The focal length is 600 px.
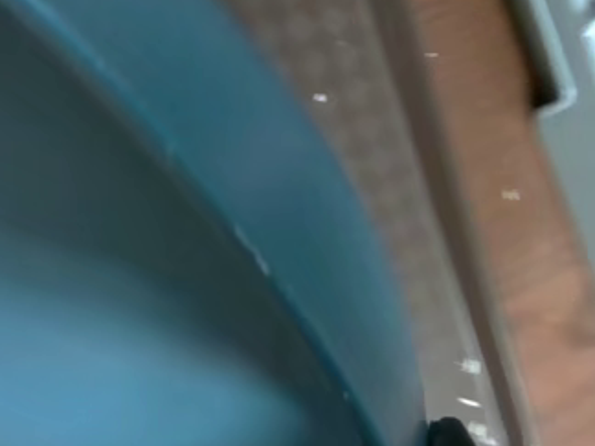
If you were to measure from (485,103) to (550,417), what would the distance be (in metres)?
0.187

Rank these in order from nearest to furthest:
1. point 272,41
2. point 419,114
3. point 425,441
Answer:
point 425,441, point 272,41, point 419,114

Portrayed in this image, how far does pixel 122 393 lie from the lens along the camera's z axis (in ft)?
0.464

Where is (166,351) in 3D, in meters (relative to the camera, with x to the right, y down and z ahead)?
(-0.027, 0.027, 0.134)

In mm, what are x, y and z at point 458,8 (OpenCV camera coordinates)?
(88, -118, 318)

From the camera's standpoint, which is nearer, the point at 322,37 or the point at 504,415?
the point at 322,37

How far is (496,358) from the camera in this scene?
1.024ft

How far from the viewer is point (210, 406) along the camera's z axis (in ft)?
0.442

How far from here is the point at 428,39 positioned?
0.313 meters

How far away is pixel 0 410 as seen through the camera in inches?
5.99

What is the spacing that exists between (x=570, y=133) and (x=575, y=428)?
6.97 inches

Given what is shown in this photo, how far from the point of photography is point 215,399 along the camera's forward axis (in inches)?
5.25

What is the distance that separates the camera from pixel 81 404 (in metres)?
0.146

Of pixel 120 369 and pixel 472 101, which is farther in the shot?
pixel 472 101

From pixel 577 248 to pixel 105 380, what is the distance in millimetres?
288

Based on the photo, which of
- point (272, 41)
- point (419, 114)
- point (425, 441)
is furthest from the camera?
point (419, 114)

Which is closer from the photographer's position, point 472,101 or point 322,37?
point 322,37

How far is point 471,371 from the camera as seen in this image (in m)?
0.311

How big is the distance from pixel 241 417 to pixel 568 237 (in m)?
0.269

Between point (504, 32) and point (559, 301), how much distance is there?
16.0 centimetres

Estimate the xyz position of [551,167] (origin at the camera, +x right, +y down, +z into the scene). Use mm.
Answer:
(149, -33, 331)

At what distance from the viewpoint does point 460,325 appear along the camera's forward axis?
0.310 meters

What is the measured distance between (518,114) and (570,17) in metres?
0.065
